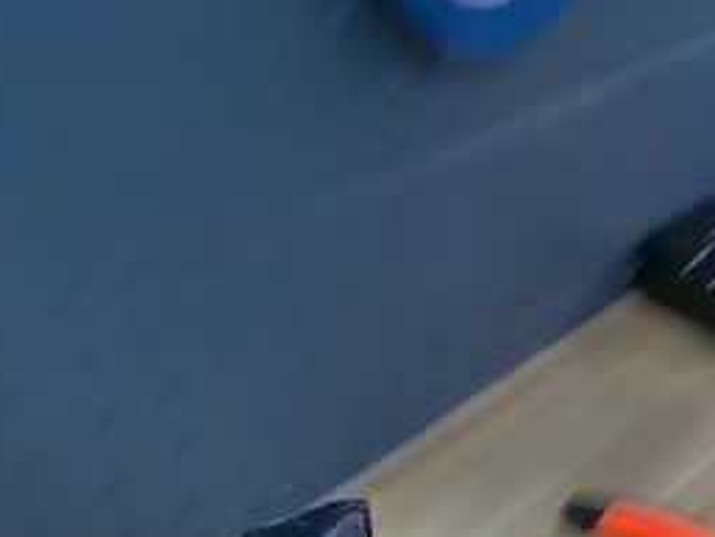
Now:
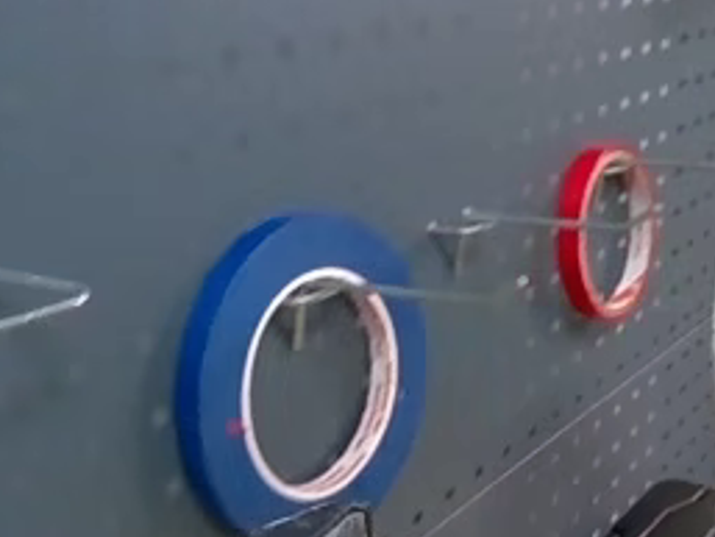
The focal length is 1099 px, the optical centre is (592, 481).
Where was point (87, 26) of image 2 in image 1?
out of view
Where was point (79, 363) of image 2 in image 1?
out of view
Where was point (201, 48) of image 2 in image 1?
out of view
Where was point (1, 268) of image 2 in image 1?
out of view
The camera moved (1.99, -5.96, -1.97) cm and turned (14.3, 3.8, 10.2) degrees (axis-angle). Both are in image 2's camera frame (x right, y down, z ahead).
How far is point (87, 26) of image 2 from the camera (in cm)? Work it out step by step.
Match in image 1: out of view, so can't triangulate
Depth by eye ≈ 28.4 cm
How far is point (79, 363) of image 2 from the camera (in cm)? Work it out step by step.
Match in image 1: out of view, so can't triangulate
Depth by eye ≈ 30.5 cm
